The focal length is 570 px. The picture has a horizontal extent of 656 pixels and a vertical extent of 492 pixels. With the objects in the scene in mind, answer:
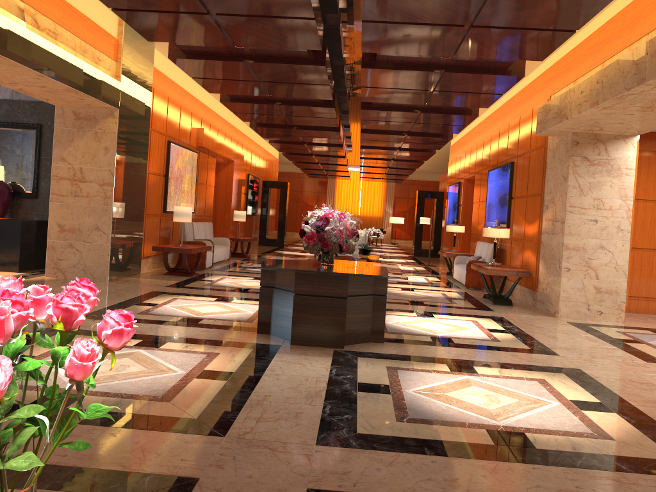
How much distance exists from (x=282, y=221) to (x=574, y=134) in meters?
14.4

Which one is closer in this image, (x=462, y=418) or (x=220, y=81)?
(x=462, y=418)

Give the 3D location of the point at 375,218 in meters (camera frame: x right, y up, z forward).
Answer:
(2.76, 0.30, 32.88)

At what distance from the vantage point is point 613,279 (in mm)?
8267

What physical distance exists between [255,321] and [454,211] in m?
12.0

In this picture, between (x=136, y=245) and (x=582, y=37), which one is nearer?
(x=582, y=37)

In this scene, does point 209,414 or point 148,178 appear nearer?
point 209,414

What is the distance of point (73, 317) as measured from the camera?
90 centimetres

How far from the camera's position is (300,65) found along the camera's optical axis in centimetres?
770

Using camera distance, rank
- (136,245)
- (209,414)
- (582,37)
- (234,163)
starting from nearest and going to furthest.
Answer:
(209,414) < (582,37) < (136,245) < (234,163)

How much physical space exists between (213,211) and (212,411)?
1368 cm

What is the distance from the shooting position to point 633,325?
809 cm

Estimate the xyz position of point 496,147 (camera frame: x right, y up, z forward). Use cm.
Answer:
(378, 170, 1275)

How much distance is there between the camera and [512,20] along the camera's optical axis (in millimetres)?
5526

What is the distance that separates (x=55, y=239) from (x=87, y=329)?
4079mm

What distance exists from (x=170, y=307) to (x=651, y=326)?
6.69m

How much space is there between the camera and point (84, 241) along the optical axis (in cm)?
902

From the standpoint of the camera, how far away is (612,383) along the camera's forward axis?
484 cm

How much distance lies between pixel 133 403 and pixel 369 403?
5.07ft

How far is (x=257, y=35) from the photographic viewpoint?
6.52m

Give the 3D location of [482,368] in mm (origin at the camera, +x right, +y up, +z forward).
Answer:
(1377, -1294, 5074)

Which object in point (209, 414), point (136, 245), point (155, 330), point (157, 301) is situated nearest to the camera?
point (209, 414)

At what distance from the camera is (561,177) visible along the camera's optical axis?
8582mm
